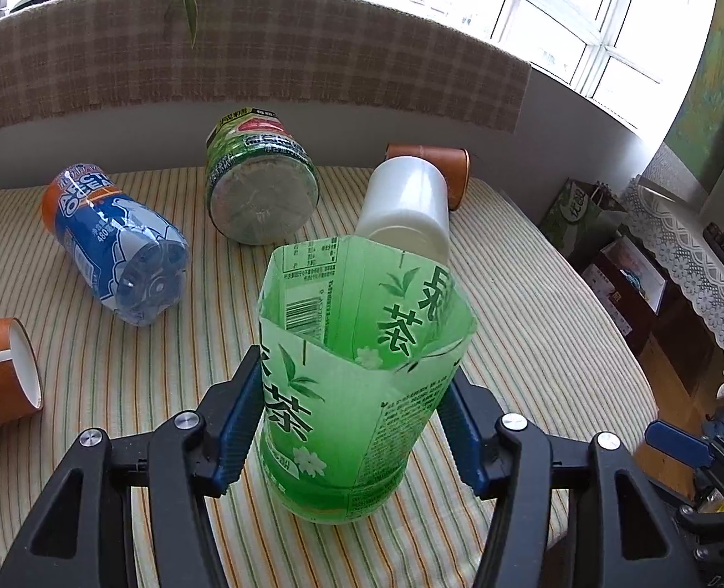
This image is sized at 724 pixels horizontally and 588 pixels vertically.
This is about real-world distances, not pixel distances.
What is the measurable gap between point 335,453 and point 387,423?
0.02 meters

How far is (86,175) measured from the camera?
0.17 metres

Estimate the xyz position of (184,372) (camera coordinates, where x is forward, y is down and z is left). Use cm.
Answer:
(17.9, 4.8, 10.4)

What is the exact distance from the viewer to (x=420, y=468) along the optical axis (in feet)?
0.59

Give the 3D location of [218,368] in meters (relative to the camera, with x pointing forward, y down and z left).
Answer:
(0.189, 0.046, 0.085)

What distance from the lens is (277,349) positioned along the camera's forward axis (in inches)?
3.50

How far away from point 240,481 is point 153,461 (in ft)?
0.36

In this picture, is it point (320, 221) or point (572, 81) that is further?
point (572, 81)

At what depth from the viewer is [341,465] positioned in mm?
105

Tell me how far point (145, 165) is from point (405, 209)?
312 mm

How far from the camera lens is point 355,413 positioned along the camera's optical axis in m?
0.09

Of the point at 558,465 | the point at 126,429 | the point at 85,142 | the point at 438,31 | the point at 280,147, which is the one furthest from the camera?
the point at 438,31

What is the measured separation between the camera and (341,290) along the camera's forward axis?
130 millimetres

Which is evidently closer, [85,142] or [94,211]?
[94,211]

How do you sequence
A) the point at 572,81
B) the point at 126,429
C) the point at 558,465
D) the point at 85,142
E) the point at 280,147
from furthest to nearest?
the point at 572,81
the point at 85,142
the point at 280,147
the point at 126,429
the point at 558,465

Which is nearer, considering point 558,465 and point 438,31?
point 558,465

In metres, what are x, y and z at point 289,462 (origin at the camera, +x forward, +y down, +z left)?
(0.113, 0.063, 0.026)

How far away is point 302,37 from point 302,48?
13 mm

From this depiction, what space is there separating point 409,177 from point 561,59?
191.2 cm

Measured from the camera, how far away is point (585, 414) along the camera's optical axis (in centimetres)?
23.6

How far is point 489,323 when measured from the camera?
276 millimetres

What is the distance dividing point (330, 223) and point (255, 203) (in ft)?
0.30

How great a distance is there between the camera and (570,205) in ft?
2.22
